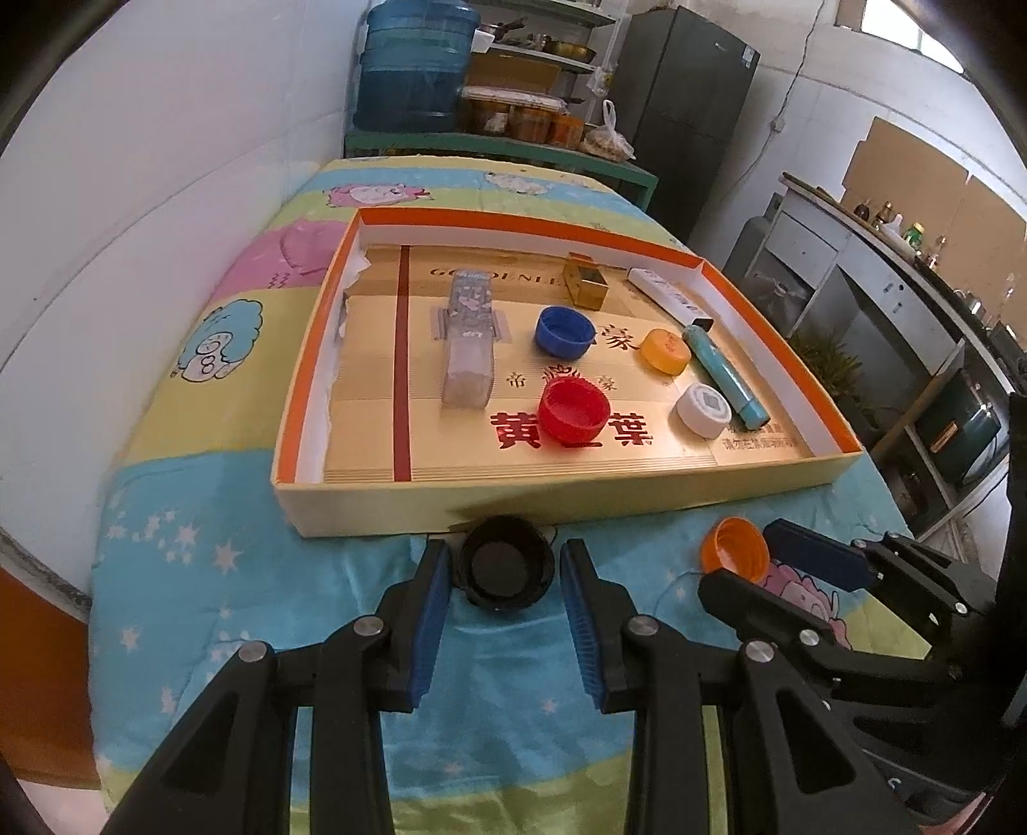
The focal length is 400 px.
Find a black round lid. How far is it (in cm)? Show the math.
Location: (504, 563)
Endpoints: (472, 531), (536, 600)
Apparent size = √((536 − 472)² + (600 − 531)²) = 94 px
Actual size ≈ 3.0 cm
Depth = focal length × actual size / apparent size = 400 × 3.0 / 94 = 12.8 cm
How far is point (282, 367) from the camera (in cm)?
16.2
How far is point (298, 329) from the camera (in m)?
0.182
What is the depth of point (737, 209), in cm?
161.7
